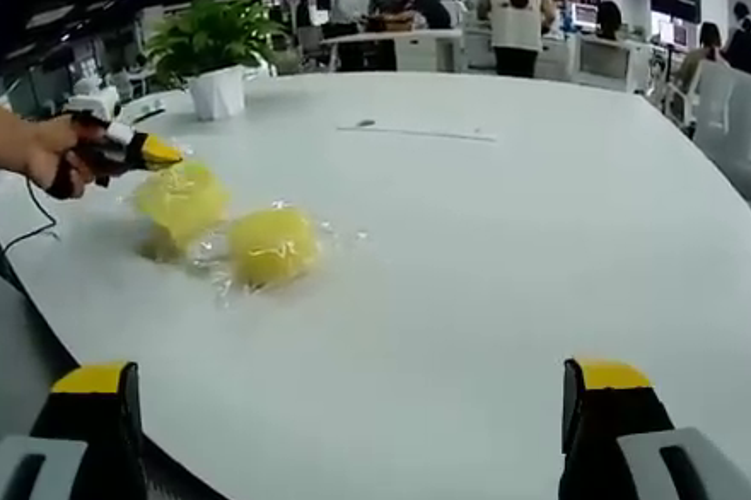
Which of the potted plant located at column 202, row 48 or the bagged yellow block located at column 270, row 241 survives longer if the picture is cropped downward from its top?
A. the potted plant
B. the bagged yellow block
B
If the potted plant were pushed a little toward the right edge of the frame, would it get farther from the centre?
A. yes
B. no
B
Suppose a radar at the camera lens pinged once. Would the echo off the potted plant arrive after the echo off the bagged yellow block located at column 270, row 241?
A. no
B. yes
B
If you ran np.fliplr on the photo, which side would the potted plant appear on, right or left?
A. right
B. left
A
